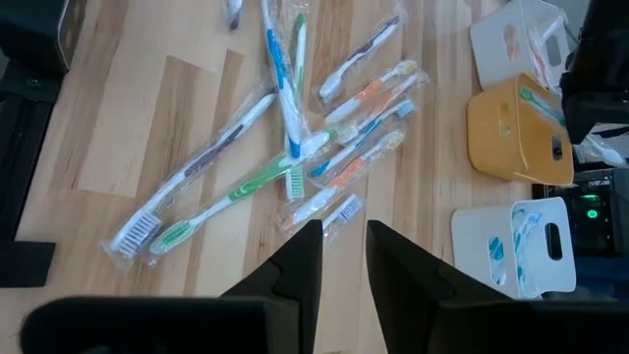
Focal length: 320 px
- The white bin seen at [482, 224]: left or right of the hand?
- Pretty sure it's right.
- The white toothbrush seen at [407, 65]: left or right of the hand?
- Pretty sure it's right.
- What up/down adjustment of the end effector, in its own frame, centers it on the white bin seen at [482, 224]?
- It's 0.141 m down in the gripper's frame.
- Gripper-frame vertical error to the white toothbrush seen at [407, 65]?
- You'd move 0.048 m up.
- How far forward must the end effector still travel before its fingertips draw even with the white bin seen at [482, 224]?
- About 0.260 m along the axis.
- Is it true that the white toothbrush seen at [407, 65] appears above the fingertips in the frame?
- Yes.
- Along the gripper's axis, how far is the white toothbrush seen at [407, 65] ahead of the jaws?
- Something like 0.332 m.
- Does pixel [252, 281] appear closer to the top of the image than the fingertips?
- No.
